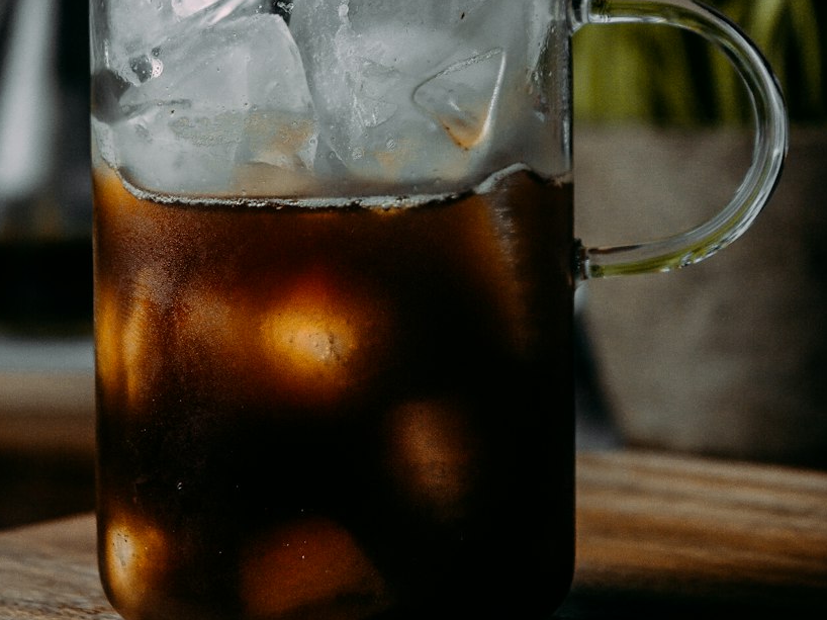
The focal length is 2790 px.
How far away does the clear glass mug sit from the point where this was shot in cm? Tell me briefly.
Estimated at 40.3cm.
